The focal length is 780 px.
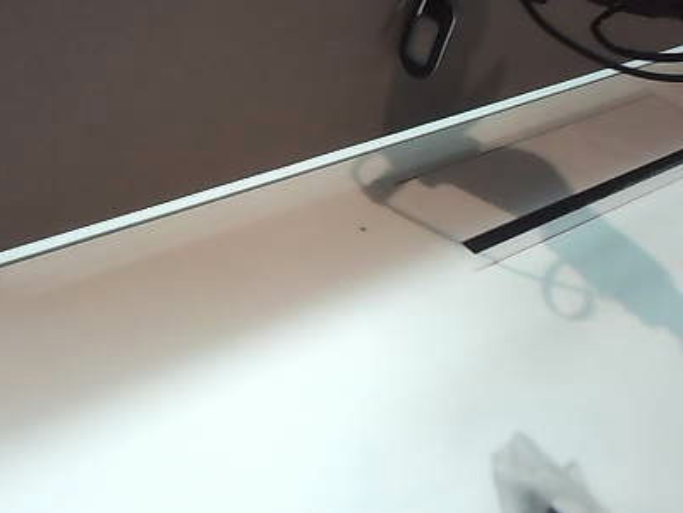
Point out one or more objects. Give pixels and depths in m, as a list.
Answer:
- keys (429, 7): 0.562 m

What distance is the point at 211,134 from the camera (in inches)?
20.31

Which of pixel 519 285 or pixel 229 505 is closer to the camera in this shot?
pixel 229 505

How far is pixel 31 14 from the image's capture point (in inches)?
14.88

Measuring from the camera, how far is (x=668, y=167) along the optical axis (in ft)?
2.41

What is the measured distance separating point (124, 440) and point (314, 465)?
0.336 feet

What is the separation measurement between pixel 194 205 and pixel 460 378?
0.23 m

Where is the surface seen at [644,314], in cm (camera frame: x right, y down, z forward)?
(21.2, 4.0, 57.1)

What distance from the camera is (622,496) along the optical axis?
0.45 meters

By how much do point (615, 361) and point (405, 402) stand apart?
6.04 inches

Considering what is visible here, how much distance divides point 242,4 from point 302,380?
229 millimetres

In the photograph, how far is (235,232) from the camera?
553mm

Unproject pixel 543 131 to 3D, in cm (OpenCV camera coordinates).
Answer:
(18.9, -11.8, 74.3)

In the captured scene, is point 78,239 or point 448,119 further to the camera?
point 448,119

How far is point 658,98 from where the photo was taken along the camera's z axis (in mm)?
836

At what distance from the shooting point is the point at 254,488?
40.9 centimetres

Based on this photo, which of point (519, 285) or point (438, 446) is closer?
point (438, 446)

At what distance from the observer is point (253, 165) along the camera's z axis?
56.2 cm
